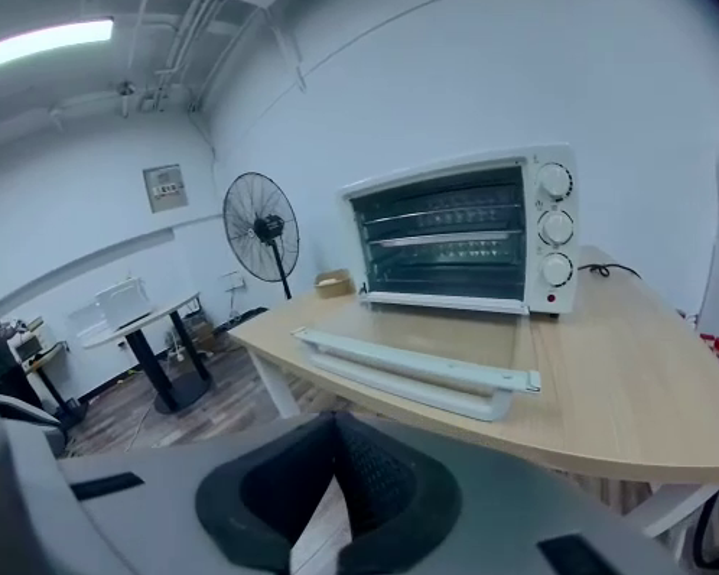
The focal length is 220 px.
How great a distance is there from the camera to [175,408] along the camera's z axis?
1150 millimetres

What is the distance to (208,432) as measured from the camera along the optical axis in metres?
0.98

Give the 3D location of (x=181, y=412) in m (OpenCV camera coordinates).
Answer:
(-1.313, 0.920, 1.140)

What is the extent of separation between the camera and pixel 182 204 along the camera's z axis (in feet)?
6.69

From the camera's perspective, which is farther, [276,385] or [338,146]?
[338,146]

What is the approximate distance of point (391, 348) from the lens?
0.859 ft

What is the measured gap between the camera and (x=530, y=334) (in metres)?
0.30

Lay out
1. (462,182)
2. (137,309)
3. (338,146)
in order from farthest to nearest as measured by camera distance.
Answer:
(338,146) > (137,309) > (462,182)

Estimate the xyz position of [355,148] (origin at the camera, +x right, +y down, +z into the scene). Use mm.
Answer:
(-7, -918, 1315)

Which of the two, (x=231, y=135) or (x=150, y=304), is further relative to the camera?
(x=231, y=135)

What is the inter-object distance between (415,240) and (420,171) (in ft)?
0.45

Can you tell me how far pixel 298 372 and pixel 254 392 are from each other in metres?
1.33

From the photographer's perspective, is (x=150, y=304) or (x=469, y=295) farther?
(x=150, y=304)

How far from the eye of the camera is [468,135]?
953 mm

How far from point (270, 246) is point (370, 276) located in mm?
1231

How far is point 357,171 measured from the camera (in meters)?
1.38

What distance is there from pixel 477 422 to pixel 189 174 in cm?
327.2

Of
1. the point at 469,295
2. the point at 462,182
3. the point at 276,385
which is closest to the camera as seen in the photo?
the point at 462,182

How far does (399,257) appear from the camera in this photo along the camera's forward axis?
53.0cm

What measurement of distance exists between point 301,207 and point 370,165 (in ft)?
2.40

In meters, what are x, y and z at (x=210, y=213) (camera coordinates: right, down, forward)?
(-1.868, -0.988, 2.328)

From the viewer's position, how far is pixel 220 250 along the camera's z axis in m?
2.48

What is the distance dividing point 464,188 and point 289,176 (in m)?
1.75
